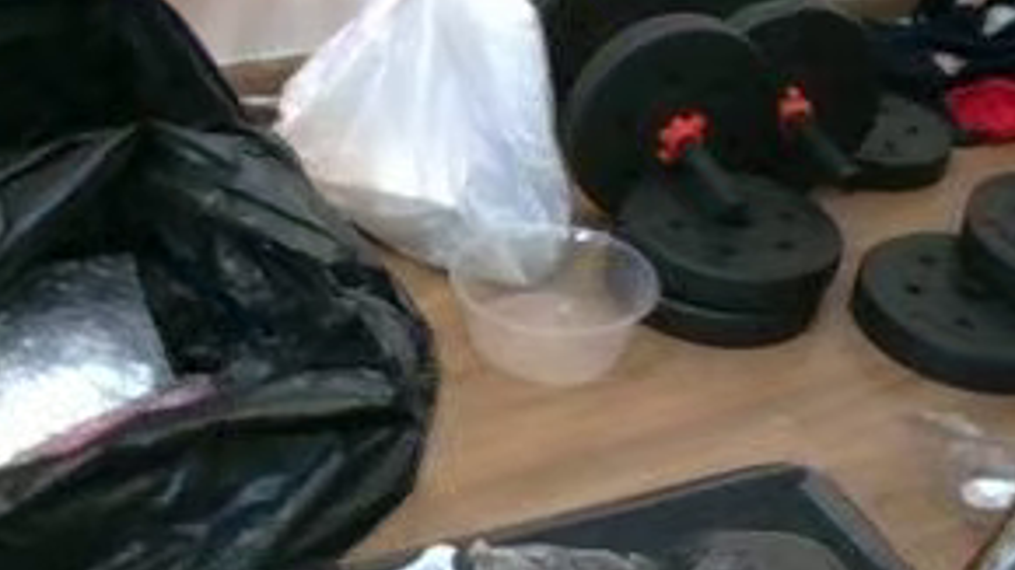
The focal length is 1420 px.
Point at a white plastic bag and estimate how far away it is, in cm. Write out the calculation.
Location: (414, 117)
Edges: (298, 70), (542, 53)
Apparent span = √((542 - 298)² + (70 - 53)²) = 245 px
Real span ≈ 20.9 cm
Depth = focal length · real span / apparent span = 1420 · 20.9 / 245 = 121.1 cm
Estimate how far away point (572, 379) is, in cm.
112.7
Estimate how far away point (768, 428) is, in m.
1.112
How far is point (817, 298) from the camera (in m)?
1.221
